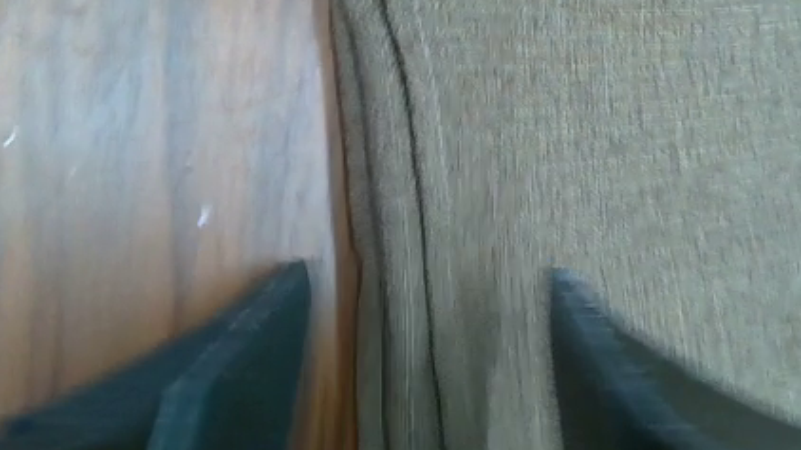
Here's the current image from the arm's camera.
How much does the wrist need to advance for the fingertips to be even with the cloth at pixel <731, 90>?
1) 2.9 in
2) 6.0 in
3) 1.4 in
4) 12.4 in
1)
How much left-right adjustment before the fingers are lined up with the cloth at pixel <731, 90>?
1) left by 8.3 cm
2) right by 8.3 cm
2)
